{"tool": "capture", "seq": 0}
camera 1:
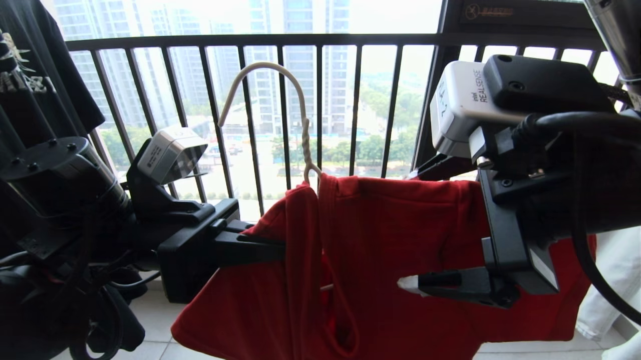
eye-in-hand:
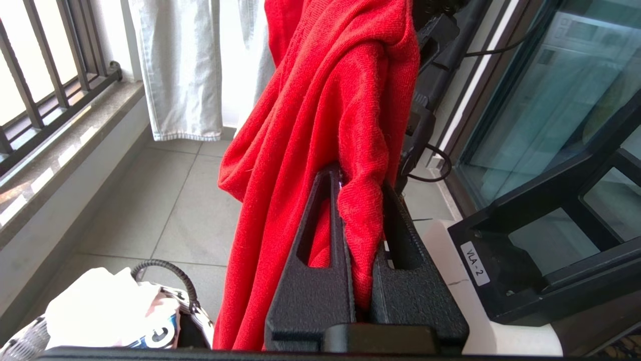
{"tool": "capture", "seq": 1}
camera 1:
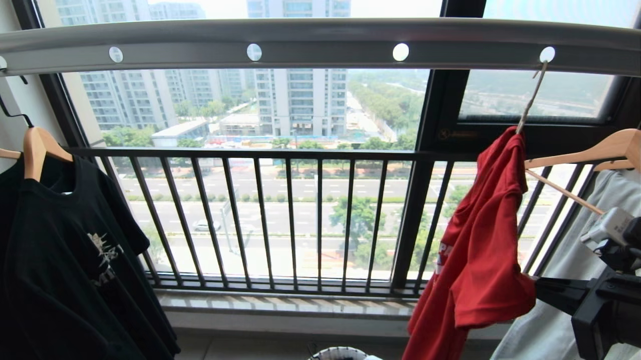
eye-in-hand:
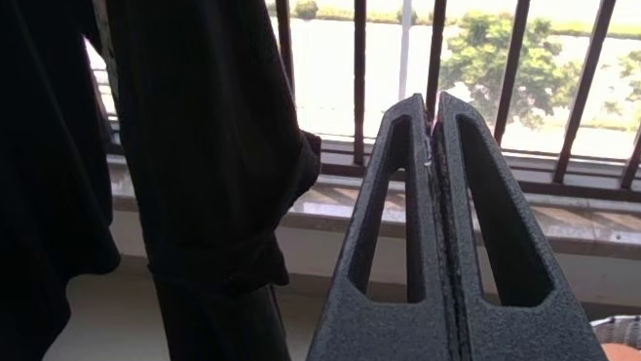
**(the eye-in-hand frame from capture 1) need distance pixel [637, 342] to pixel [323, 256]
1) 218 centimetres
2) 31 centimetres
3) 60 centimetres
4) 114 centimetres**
3) 60 centimetres

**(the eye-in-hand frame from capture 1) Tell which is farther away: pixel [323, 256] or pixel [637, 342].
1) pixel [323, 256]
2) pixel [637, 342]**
1) pixel [323, 256]

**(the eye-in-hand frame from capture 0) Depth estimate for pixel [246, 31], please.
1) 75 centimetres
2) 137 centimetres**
1) 75 centimetres

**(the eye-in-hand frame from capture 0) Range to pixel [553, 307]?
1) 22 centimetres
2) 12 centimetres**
1) 22 centimetres

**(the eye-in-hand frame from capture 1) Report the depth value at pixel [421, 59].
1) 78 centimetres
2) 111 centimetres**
2) 111 centimetres

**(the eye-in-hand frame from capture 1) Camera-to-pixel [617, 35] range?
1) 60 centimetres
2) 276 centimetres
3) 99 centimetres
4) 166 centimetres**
3) 99 centimetres

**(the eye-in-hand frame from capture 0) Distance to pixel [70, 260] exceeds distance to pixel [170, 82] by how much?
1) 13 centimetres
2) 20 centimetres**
2) 20 centimetres

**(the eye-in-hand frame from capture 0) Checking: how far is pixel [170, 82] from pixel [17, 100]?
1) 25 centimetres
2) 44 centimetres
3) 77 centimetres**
2) 44 centimetres

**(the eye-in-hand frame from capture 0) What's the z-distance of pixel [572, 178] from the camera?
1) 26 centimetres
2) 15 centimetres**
1) 26 centimetres

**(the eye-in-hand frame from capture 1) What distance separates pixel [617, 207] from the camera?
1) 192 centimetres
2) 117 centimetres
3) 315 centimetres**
2) 117 centimetres

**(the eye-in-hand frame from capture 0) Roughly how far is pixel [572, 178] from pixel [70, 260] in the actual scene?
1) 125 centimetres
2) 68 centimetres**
1) 125 centimetres

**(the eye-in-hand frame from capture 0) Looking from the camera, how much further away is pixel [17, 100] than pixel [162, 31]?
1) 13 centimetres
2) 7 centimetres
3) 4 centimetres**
1) 13 centimetres

